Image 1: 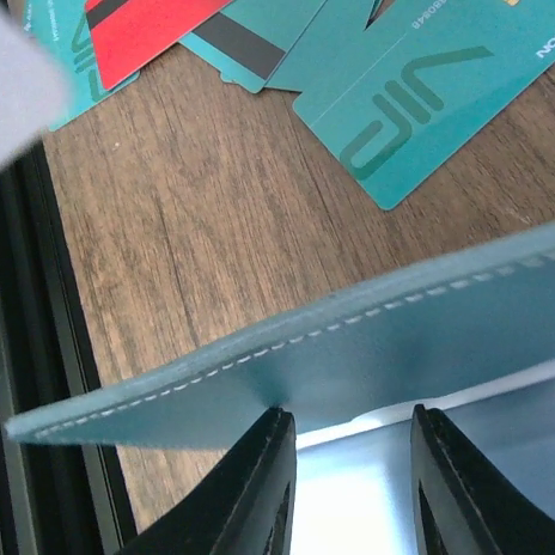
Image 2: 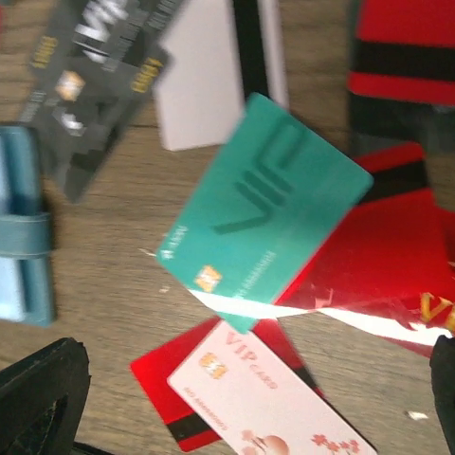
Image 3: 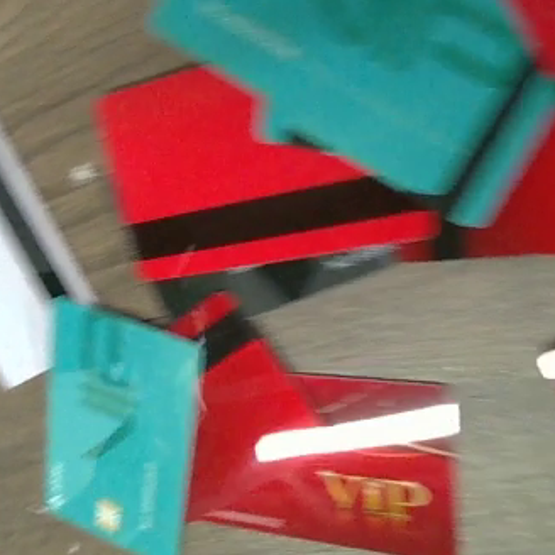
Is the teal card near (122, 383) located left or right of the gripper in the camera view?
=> Left
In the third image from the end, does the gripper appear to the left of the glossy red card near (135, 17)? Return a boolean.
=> False
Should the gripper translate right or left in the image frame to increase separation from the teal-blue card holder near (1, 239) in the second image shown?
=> Right
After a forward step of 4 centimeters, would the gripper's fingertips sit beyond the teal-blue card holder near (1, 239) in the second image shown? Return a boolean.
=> False
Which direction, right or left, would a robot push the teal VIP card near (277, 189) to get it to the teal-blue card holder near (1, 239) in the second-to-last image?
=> Left
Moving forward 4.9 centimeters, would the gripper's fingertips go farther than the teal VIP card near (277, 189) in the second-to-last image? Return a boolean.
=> False
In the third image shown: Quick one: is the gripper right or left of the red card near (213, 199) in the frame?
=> Right
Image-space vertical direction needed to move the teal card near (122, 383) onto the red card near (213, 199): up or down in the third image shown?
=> Up
